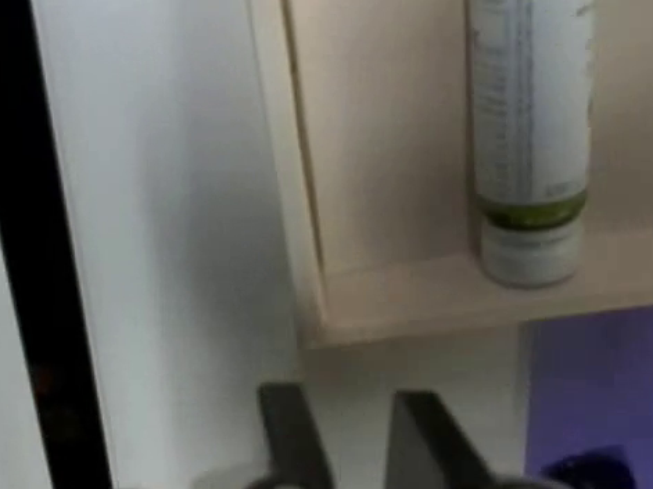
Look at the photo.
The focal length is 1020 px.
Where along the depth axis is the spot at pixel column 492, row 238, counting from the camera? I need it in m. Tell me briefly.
Its depth is about 0.248 m.
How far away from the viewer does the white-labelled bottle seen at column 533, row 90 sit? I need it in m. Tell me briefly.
The depth is 0.230 m.
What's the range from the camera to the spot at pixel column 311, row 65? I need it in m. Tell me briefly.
0.236 m.
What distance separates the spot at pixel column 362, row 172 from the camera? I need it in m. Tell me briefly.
The spot at pixel column 362, row 172 sits about 0.248 m away.
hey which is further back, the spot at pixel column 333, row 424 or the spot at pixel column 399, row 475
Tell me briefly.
That's the spot at pixel column 333, row 424.
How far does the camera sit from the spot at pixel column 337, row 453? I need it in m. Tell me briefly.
0.287 m, roughly.
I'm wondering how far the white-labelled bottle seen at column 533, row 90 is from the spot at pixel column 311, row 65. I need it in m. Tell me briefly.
Somewhere around 0.048 m.
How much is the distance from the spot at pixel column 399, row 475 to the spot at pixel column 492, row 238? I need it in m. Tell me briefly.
Estimated: 0.094 m.
